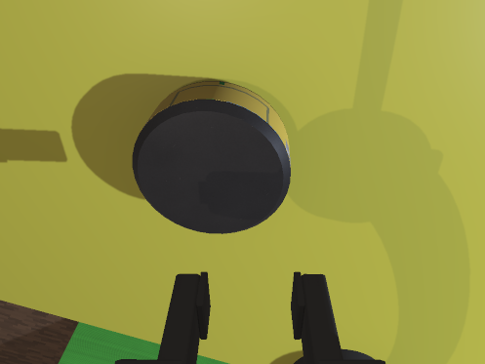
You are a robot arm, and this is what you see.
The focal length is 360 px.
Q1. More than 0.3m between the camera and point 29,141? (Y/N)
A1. N

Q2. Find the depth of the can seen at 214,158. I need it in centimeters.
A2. 18.5cm

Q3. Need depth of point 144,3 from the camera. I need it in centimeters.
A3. 17.8cm

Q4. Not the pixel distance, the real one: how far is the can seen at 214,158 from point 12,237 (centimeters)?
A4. 19.1cm

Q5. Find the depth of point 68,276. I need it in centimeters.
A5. 29.9cm

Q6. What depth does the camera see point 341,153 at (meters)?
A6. 0.218m

